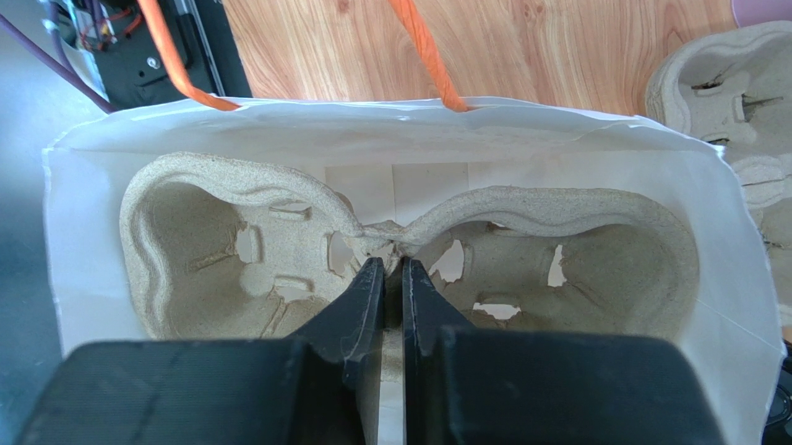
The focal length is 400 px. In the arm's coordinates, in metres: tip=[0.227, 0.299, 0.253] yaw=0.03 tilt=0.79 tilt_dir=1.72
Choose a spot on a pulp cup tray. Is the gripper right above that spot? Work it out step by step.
Pulp cup tray: at (557, 220)
Going straight down, the gripper lands at: (424, 214)
Error right in the image ≈ 0.056 m
Error up in the image ≈ 0.019 m
Image right, in the arm's axes = (cos(yaw), sin(yaw)) = (cos(0.03), sin(0.03)) = (1.000, 0.030)
Image up, in the arm's axes = (-sin(yaw), cos(yaw)) = (-0.030, 1.000)
Move = error right * image right + error up * image up = 0.056 * (1.000, 0.030) + 0.019 * (-0.030, 1.000) = (0.055, 0.021) m
Target = tip + move = (0.227, 0.299) + (0.055, 0.021) = (0.282, 0.320) m
Length of the move = sqrt(0.055^2 + 0.021^2) = 0.059 m
Lined up (within 0.02 m)? 0.059 >= 0.02, so no
